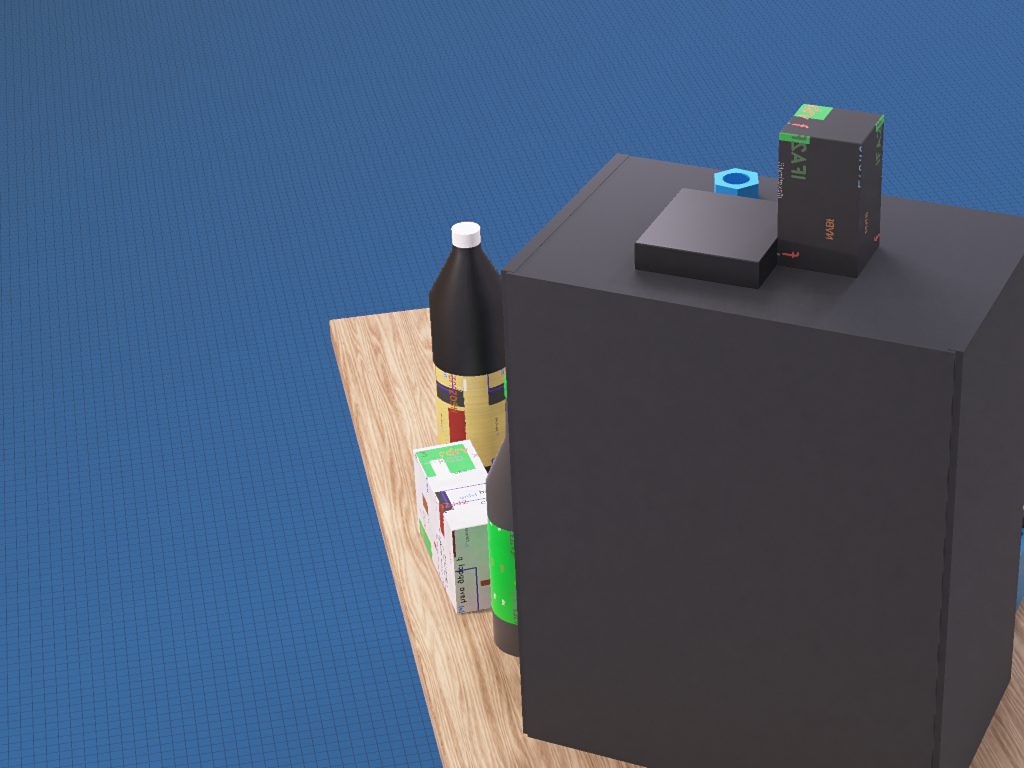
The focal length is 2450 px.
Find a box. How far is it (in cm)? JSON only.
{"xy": [829, 190], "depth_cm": 203.6}
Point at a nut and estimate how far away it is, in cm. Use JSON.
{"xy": [737, 183], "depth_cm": 221.4}
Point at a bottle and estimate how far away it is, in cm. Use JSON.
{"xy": [469, 347], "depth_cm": 262.6}
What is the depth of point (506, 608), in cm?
243.5
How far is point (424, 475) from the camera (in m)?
2.57
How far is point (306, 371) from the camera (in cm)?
473.7
